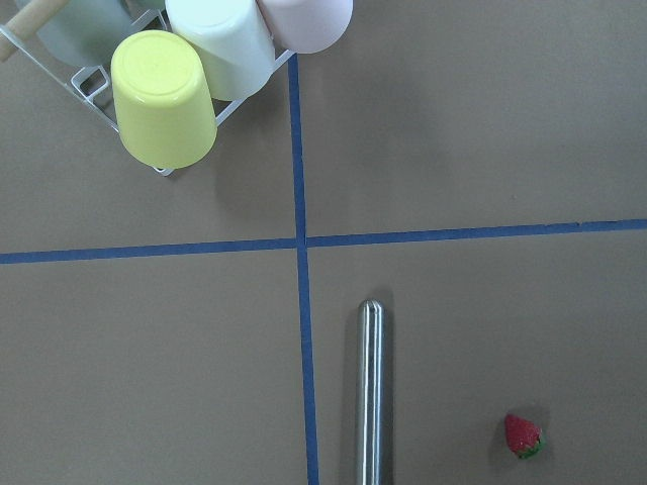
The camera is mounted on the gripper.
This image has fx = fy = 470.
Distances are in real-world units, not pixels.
Prompt: Could you work out the distance between the spot at pixel (452,375) and the spot at pixel (555,433)? No need to be exact.
Response: roughly 11 cm

Prompt: What's the straight distance from the spot at pixel (229,410) over to the spot at pixel (286,429)? No need to be exact.
Response: roughly 5 cm

Prompt: Please tell me the depth of the spot at pixel (555,433) as seen from the camera. No need to be exact.
Response: roughly 43 cm

Prompt: what is distance of the spot at pixel (122,412) to the camera
No need to be exact.
Response: roughly 43 cm

Prompt: Compute the depth of the spot at pixel (363,378) in camera coordinates. No need to be exact.
Response: roughly 42 cm

Prompt: The spot at pixel (286,429) is how far from the camera? No need to be exact.
Response: roughly 43 cm

Prompt: If I'm looking through this camera, how far away is the spot at pixel (501,442)? No need to be exact.
Response: roughly 43 cm

Prompt: What's the distance to the spot at pixel (229,410) from the camera position? No need to be exact.
Response: roughly 43 cm

